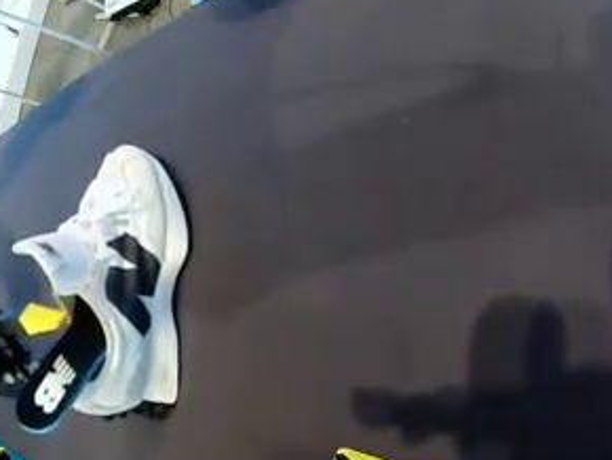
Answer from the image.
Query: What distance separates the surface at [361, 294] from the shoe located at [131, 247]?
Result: A string stretched from the surface at [361, 294] to the shoe located at [131, 247] would measure 21.8 cm.
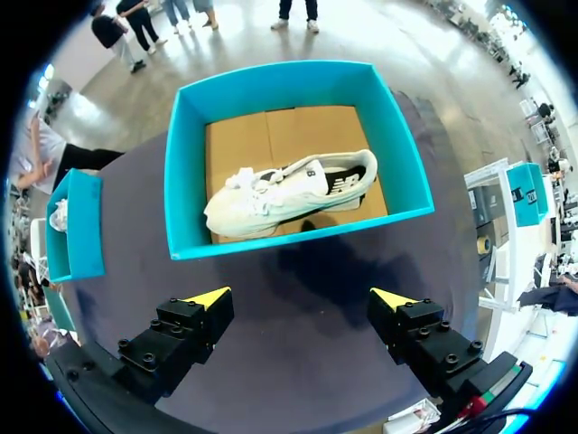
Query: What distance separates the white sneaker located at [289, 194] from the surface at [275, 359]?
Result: A string stretched from the white sneaker located at [289, 194] to the surface at [275, 359] would measure 33.6 cm.
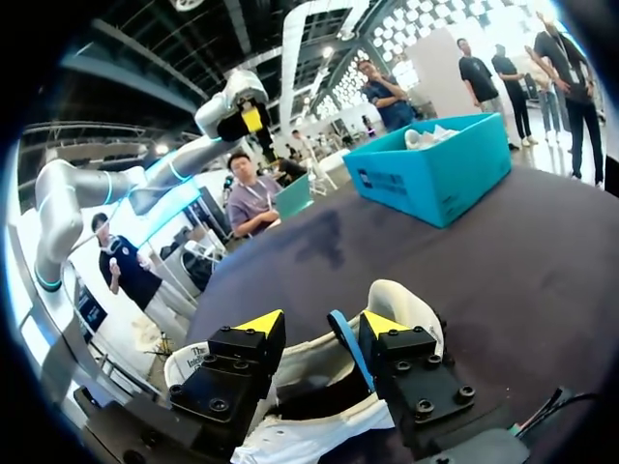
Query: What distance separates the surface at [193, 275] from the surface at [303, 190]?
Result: A string stretched from the surface at [193, 275] to the surface at [303, 190] would measure 258.8 cm.
